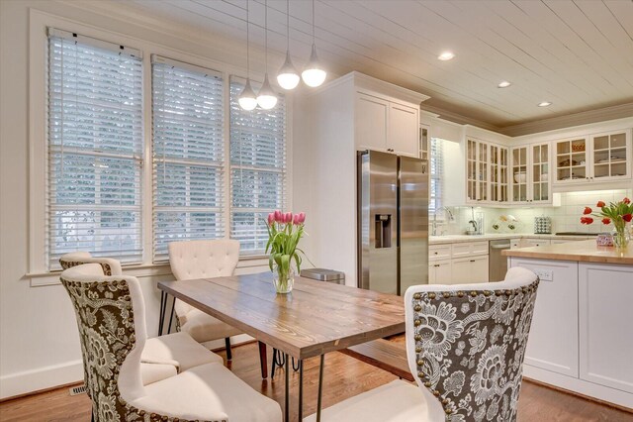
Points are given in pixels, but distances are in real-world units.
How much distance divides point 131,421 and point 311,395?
1393 mm

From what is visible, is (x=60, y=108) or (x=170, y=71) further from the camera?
(x=170, y=71)

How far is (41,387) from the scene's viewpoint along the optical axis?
2477 mm

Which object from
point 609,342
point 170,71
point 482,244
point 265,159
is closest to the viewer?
point 609,342

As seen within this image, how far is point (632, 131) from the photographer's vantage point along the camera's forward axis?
4.93m

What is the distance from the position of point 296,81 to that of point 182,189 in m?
1.55

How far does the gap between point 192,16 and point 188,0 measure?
230mm

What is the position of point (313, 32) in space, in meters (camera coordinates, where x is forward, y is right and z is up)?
(3.13, -0.03, 1.55)

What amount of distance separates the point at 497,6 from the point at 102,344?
329 centimetres

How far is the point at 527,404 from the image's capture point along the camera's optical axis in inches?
89.6

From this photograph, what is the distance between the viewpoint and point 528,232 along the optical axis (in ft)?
20.4

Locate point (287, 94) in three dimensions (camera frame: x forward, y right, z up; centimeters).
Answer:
(384, -31, 124)

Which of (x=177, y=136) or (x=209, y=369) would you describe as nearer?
(x=209, y=369)

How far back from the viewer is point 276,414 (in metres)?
1.30

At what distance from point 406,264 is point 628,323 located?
1894 millimetres

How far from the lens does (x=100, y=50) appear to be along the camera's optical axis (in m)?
2.76

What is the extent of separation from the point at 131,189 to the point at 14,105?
0.90 metres

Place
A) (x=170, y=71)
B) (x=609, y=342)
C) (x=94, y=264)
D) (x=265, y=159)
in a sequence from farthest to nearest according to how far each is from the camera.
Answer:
(x=265, y=159), (x=170, y=71), (x=609, y=342), (x=94, y=264)

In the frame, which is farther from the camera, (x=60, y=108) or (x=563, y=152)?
(x=563, y=152)

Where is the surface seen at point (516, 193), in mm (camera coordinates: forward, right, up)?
(6094, 3377, 292)

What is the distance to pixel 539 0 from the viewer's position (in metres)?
2.68

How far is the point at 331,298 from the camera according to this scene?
1.92 m

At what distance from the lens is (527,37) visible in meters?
3.24
